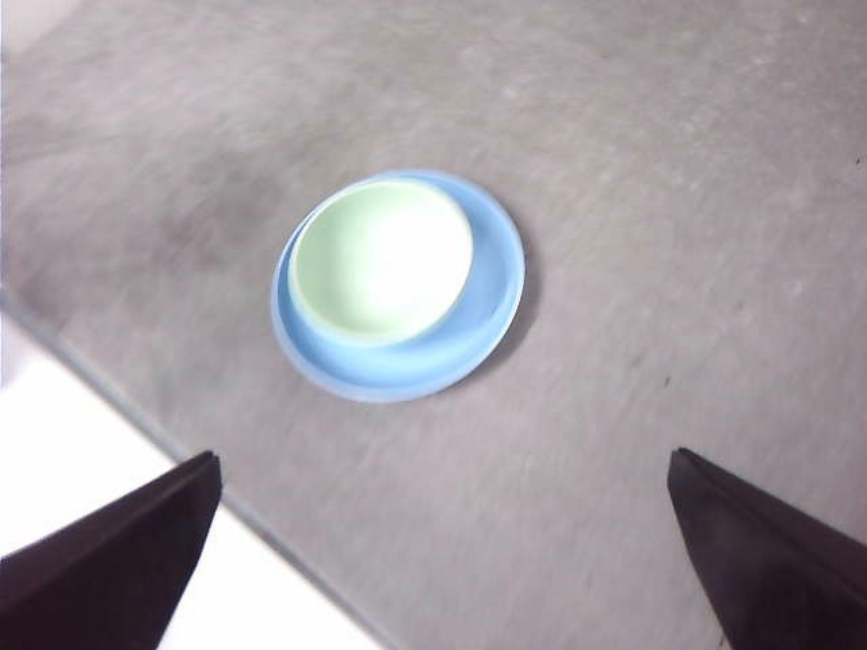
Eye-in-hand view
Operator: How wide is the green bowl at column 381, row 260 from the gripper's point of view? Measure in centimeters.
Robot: Roughly 13.5 centimeters
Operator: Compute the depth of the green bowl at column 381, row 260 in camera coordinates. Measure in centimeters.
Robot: Roughly 49.3 centimeters
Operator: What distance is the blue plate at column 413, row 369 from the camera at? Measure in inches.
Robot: Roughly 18.1 inches
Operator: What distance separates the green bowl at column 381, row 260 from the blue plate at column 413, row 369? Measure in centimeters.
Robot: Roughly 9.6 centimeters
